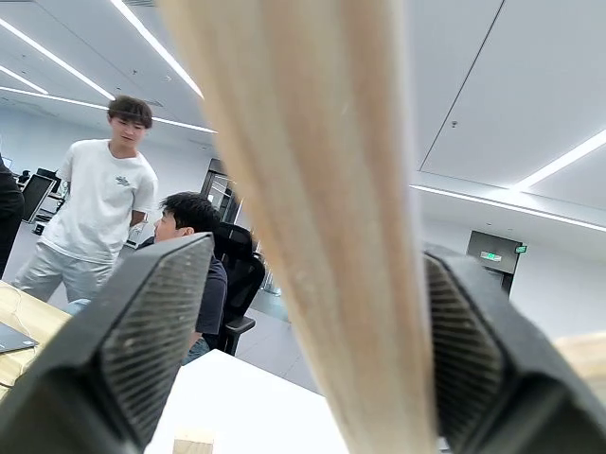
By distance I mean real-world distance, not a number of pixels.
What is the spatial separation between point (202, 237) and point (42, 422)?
2.35 inches

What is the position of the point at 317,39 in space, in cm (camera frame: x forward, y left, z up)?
(4.5, -0.3, 3.0)

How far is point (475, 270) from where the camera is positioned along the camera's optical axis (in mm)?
66

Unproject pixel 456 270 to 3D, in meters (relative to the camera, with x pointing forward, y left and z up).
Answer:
(0.065, -0.035, -0.008)

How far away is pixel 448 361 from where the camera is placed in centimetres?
6.1

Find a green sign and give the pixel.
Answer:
[490,256]

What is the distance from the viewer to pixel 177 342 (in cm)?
7.4

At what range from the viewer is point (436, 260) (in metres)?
0.068

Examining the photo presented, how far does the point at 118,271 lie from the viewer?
0.218ft

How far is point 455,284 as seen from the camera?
6.2cm

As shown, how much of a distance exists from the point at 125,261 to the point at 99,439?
0.036 metres

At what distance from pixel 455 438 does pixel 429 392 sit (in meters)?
0.012

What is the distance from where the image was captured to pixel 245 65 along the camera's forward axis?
4.8cm

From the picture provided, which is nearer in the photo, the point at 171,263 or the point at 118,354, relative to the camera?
the point at 118,354

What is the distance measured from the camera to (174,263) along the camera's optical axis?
75mm

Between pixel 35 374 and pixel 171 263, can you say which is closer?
pixel 35 374
